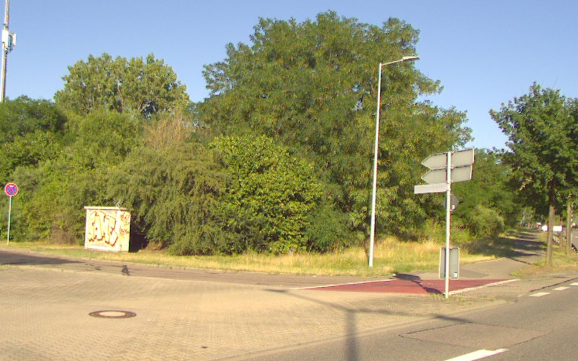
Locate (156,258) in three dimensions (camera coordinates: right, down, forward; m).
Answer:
(-5.20, 2.95, 22.37)

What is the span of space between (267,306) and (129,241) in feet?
68.1

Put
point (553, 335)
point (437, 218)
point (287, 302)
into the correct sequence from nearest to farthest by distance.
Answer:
point (553, 335), point (287, 302), point (437, 218)

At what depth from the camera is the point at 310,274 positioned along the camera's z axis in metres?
20.9

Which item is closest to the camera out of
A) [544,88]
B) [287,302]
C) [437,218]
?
[287,302]

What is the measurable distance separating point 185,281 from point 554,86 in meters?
21.1

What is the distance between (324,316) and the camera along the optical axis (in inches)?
393

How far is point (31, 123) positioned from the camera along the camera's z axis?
130 feet

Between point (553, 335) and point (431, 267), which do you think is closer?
point (553, 335)

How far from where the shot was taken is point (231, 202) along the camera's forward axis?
26359 millimetres

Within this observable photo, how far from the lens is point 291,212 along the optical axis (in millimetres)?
27301

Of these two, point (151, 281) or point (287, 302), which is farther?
point (151, 281)

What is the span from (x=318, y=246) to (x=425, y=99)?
1581 centimetres

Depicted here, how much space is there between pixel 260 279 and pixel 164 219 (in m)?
10.1

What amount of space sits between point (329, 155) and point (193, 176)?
924cm

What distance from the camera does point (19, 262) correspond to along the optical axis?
17.5 meters

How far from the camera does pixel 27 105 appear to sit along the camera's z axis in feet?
129

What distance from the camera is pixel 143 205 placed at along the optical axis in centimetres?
2618

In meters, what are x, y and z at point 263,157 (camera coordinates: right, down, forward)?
(-1.21, -1.00, 26.99)

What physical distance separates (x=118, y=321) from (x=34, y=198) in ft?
83.0

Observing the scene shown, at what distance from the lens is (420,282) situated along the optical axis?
19391mm

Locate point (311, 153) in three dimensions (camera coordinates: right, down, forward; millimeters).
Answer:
(1125, -1425, 32573)

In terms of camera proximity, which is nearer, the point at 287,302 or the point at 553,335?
the point at 553,335
